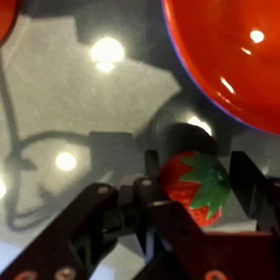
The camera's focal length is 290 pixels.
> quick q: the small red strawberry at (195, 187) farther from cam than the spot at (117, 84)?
Nope.
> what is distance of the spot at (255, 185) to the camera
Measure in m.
0.132
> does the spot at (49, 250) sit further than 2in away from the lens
Yep.
